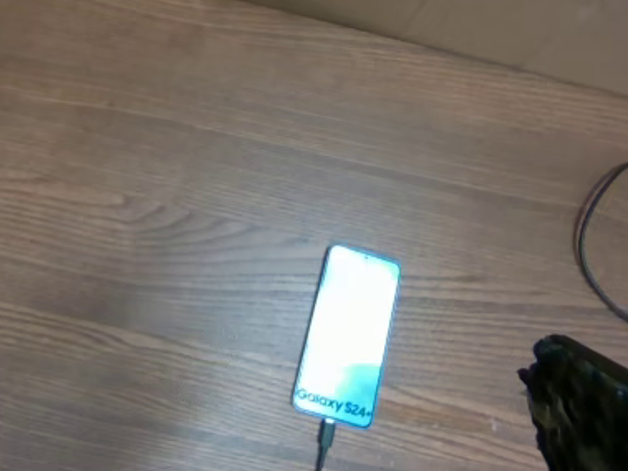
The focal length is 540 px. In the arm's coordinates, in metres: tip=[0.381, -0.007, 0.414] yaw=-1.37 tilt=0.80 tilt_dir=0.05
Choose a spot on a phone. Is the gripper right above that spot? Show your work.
Phone: pixel (343, 357)
Spot straight below the gripper: (171, 359)
Gap right in the image ≈ 0.159 m
Gap up in the image ≈ 0.003 m
Image right, in the arm's axes = (cos(yaw), sin(yaw)) = (cos(-1.37), sin(-1.37)) = (0.199, -0.980)
Image up, in the arm's axes = (-sin(yaw), cos(yaw)) = (0.980, 0.199)
Move = gap right × image right + gap up × image up = 0.159 × (0.199, -0.980) + 0.003 × (0.980, 0.199) = (0.035, -0.155) m
New position = tip + move = (0.381, -0.007) + (0.035, -0.155) = (0.416, -0.162) m
Distance to move = √(0.035² + (-0.155)²) = 0.159 m
Lined up (within 0.02 m)? 0.159 ≥ 0.02, so no
